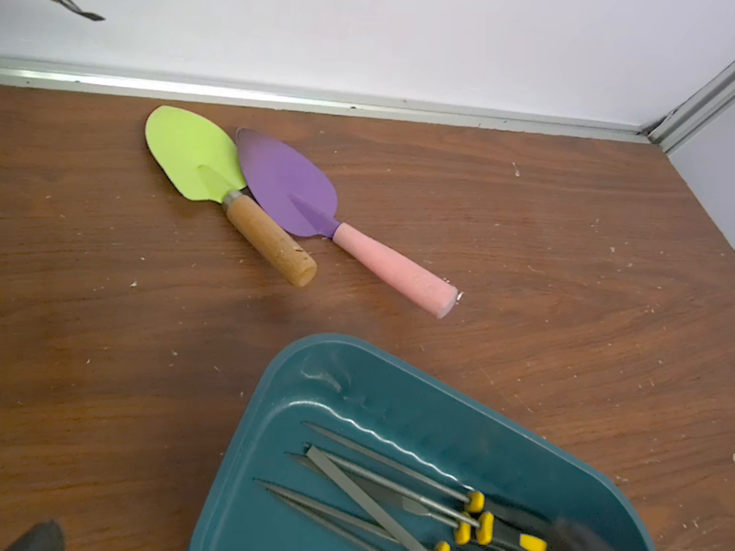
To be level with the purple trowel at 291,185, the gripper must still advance 32.4 cm.
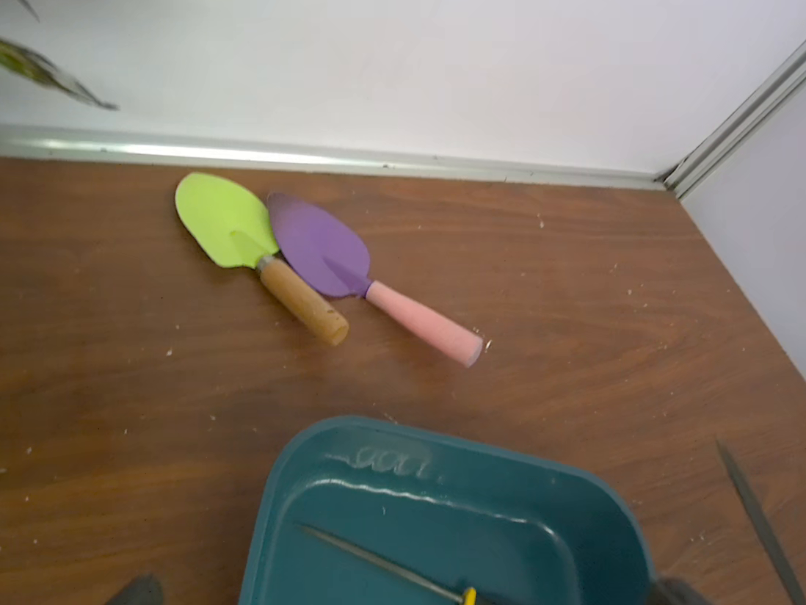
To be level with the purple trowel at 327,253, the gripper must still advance 33.5 cm.
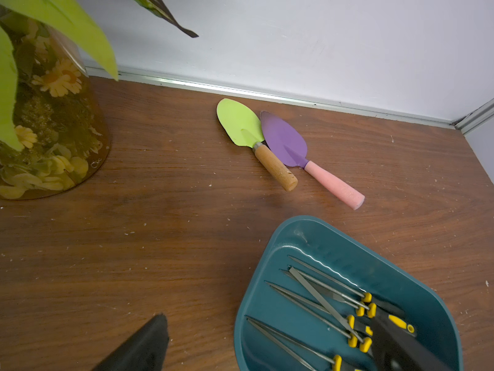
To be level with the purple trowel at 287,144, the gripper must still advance 29.6 cm.
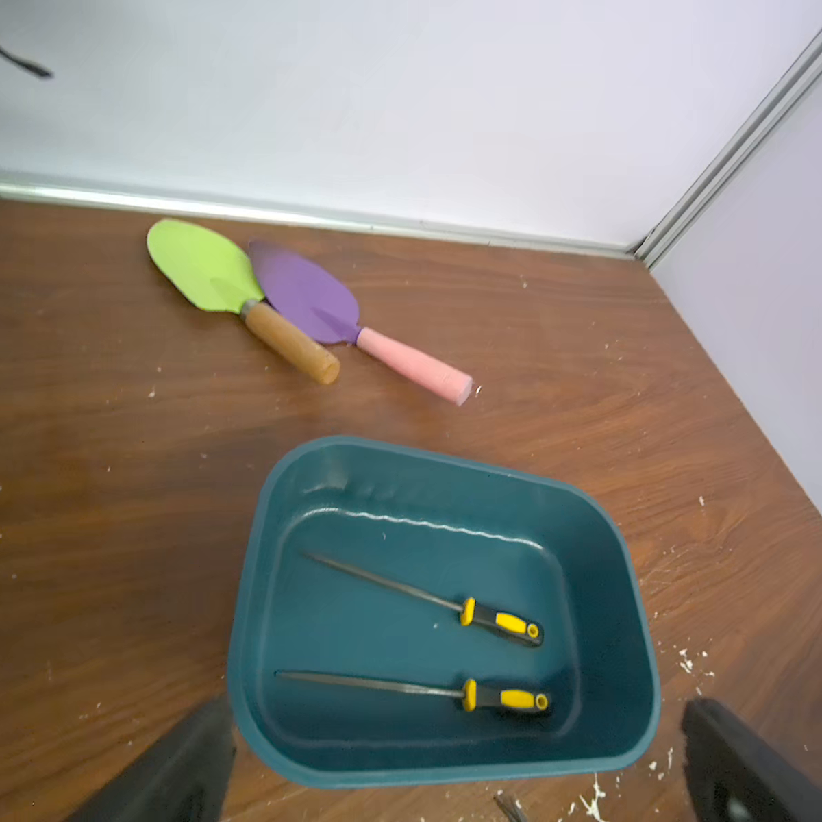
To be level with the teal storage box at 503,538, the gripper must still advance 22.7 cm.
